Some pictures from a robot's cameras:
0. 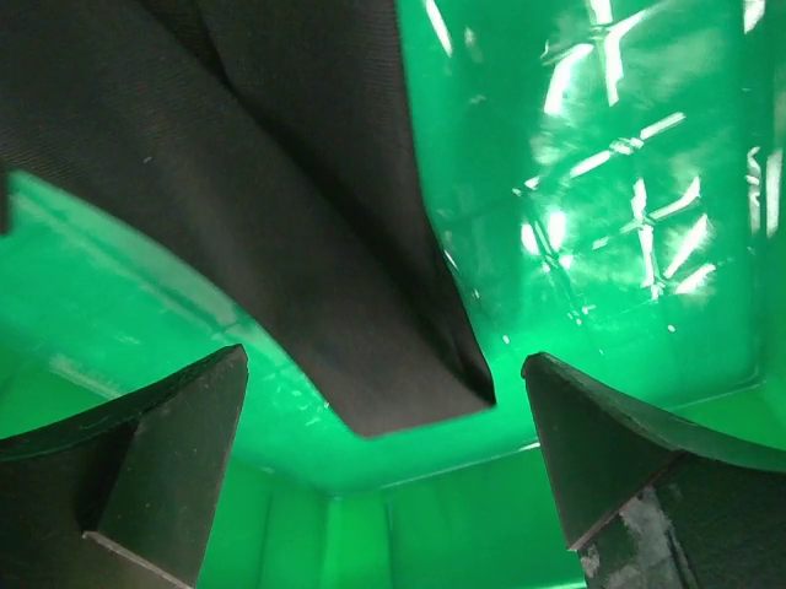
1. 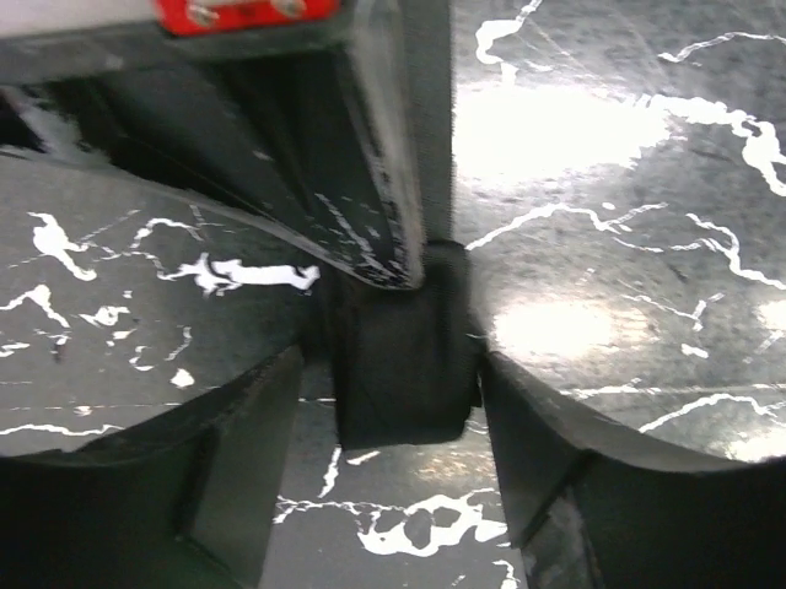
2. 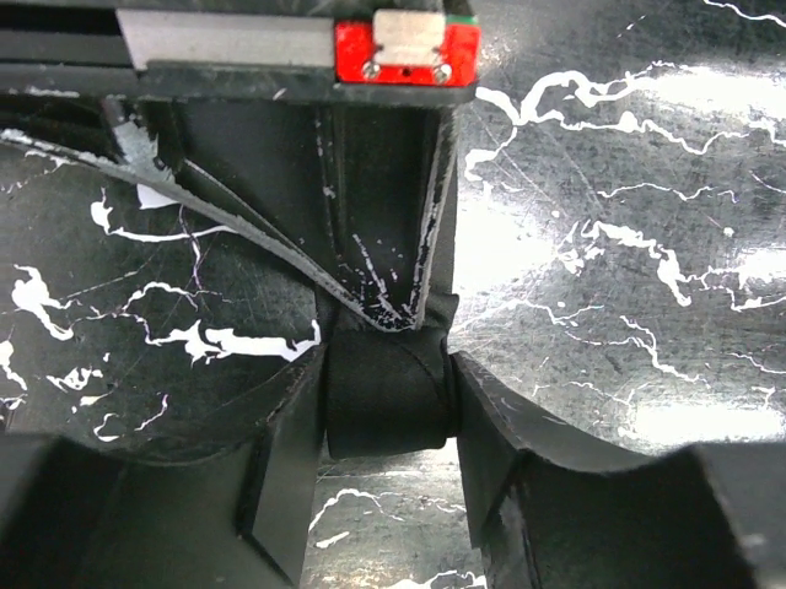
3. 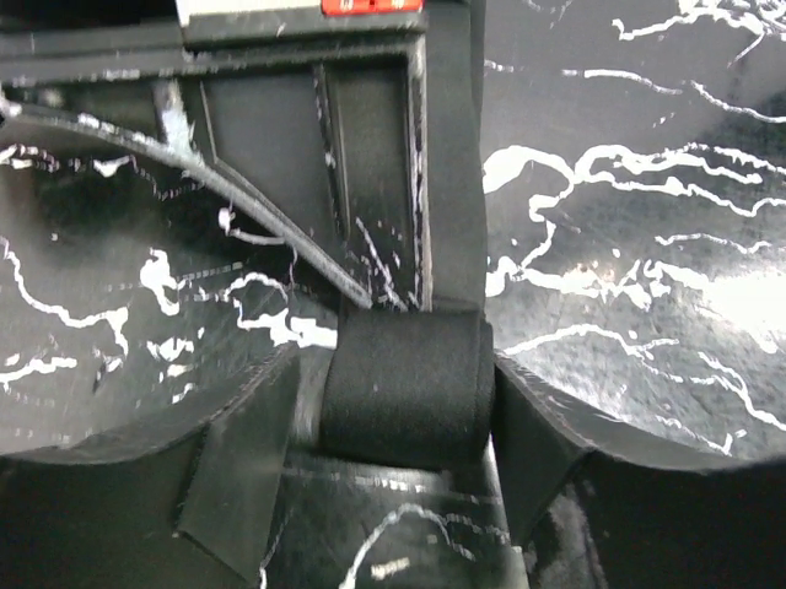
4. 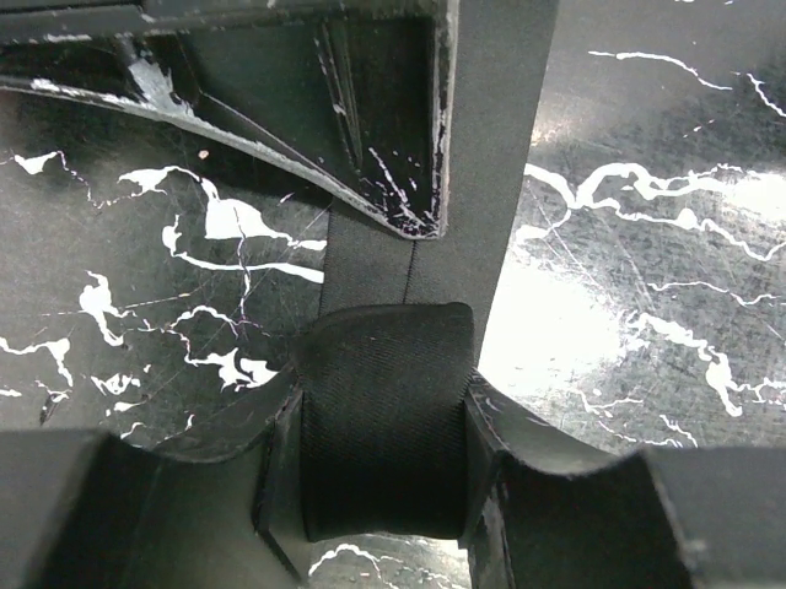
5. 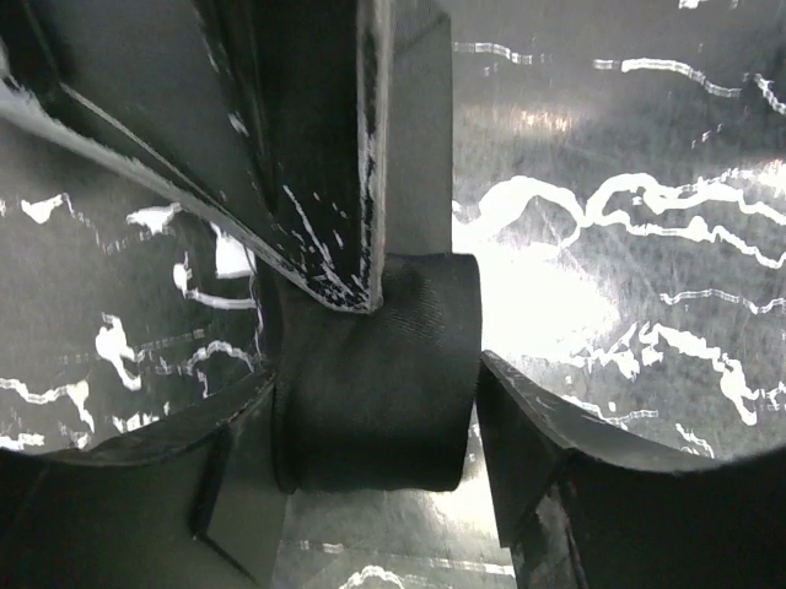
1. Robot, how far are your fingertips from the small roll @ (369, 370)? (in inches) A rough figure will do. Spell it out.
One inch.
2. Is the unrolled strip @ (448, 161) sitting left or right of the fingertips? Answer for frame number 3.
Right.
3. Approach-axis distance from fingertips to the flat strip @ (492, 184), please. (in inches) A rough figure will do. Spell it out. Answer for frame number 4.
Two inches.
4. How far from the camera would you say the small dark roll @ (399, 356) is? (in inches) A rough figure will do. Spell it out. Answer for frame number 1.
Six inches.
